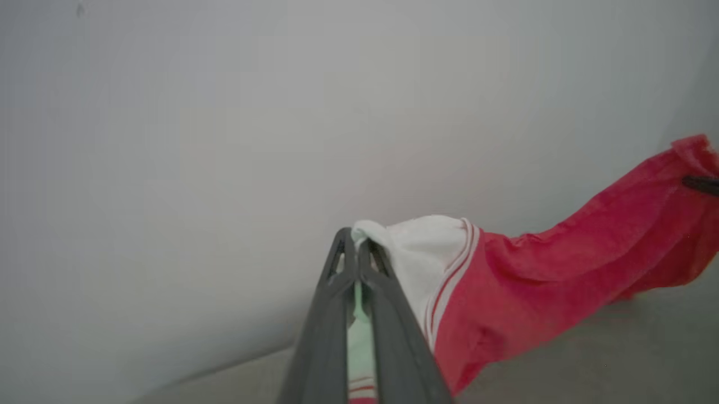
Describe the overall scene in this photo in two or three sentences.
A red and white piece of fabric with striped trim is stretched across the view in front of a plain, pale grey wall. Dark gripper fingers reach in from the bottom of the frame, and a dark tip is also visible by the cloth at the right edge. A dull grey surface lies below.
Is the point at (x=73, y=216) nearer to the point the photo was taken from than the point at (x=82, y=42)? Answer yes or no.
No.
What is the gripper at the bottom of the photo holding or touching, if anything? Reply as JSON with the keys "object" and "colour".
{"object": "fabric", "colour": "white"}
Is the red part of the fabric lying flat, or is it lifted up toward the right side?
Lifted up toward the right
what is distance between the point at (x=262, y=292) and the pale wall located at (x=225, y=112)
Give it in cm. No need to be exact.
27 cm.
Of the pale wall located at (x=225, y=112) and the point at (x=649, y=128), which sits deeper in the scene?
The point at (x=649, y=128).
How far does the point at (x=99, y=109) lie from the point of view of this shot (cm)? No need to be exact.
26 cm.
